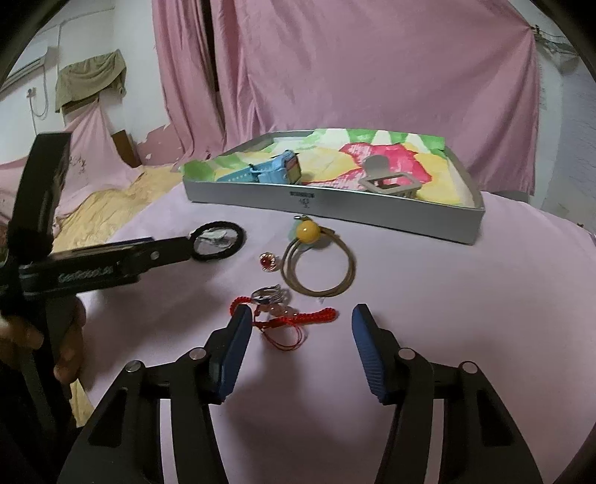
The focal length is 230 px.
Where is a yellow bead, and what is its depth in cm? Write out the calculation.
Location: (307, 231)
Edge pixels: (296, 232), (320, 232)
Size in pixels = 320 − 296 = 24 px
True size ≈ 1.8 cm
Distance from the camera = focal length × true size / size in pixels = 230 × 1.8 / 24 = 17.2 cm
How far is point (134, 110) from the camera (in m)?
1.494
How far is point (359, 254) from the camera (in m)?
0.173
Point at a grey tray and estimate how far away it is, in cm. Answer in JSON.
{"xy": [450, 222], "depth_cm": 15.8}
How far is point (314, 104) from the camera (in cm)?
83.9
